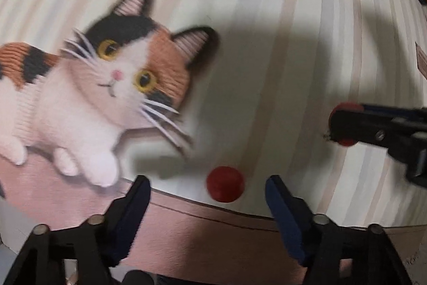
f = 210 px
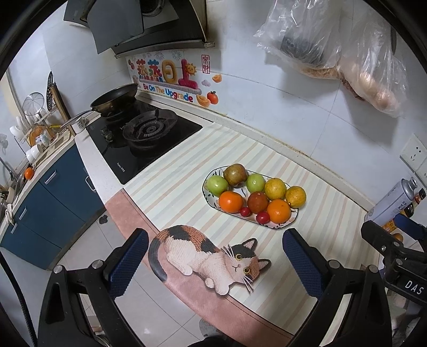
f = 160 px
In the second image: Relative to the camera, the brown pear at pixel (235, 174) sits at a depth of 43.8 cm.
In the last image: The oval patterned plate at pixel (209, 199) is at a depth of 44.5 cm.
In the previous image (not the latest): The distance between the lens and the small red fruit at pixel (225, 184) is 12.9 cm.
